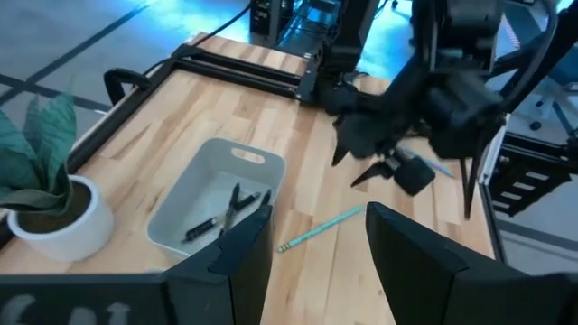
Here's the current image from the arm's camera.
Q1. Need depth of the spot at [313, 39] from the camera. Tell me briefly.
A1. Maybe 241 cm.

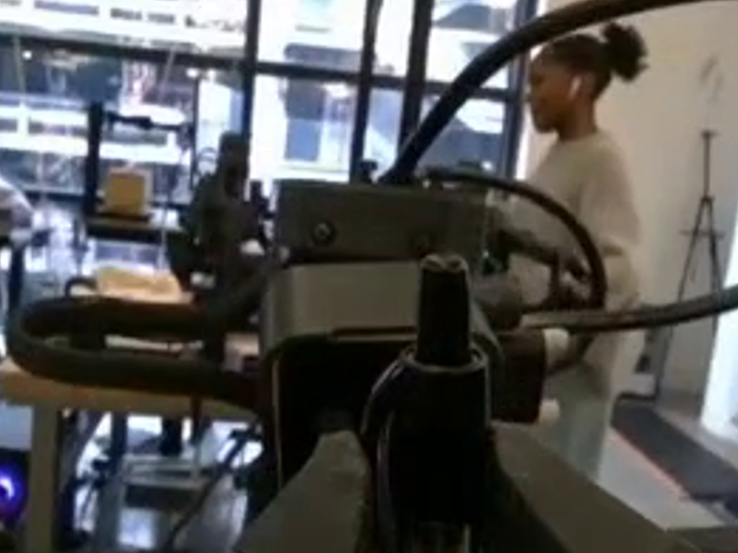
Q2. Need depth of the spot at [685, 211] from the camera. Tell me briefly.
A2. Maybe 471 cm.

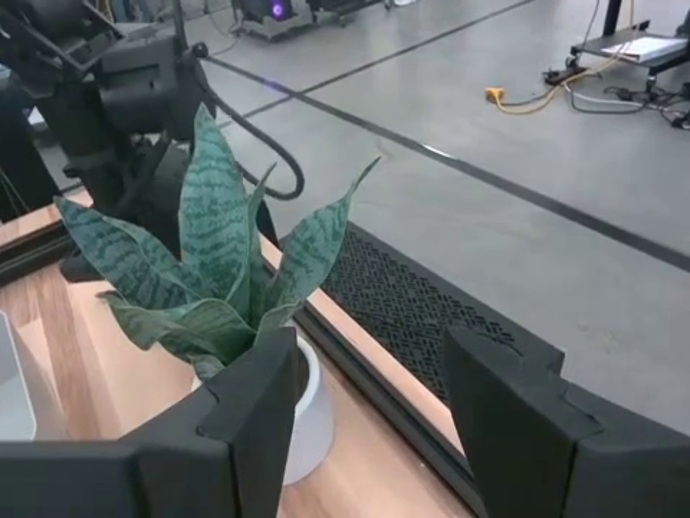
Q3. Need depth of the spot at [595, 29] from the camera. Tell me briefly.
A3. Maybe 328 cm.

